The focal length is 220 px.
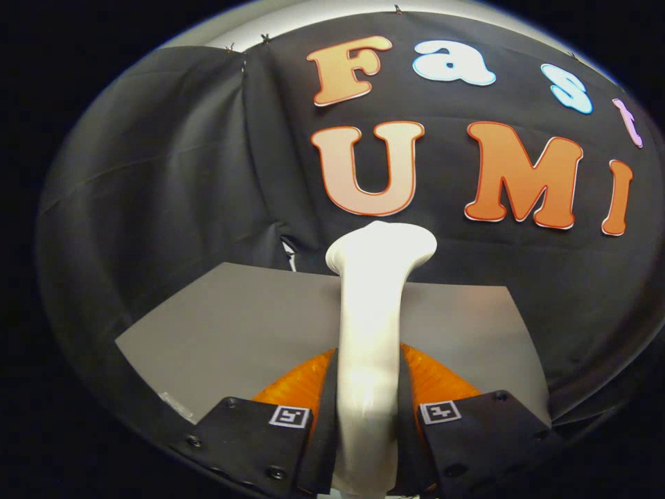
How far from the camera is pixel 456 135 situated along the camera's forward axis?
0.457 m

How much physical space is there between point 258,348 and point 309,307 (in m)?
0.084

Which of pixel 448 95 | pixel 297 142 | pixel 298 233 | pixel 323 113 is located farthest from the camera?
pixel 298 233

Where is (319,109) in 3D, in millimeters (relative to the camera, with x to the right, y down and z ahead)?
(-68, -537, 610)

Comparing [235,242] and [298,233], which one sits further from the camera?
[298,233]

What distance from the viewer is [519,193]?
42.4 cm

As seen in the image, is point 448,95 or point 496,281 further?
point 496,281

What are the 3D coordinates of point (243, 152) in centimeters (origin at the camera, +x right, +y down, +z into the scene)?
(-34.5, -40.6, 70.3)

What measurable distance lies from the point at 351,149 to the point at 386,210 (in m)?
0.251

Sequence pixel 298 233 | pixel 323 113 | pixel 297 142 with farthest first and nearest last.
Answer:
1. pixel 298 233
2. pixel 297 142
3. pixel 323 113

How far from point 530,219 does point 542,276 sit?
22.8cm

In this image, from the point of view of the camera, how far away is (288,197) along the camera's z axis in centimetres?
81.6

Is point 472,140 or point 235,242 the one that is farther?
point 235,242

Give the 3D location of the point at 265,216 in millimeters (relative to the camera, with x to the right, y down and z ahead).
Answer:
(-270, -149, 857)

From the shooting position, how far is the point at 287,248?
94.9cm

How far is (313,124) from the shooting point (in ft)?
2.120

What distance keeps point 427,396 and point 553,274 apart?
29.20 inches

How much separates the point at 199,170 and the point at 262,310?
0.621 metres

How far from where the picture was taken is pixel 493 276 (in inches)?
22.19

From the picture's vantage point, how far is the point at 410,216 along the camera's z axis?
63.6 cm

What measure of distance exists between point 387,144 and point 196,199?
62.4 cm

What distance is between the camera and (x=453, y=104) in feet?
1.366

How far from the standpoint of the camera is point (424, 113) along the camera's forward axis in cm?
47.1
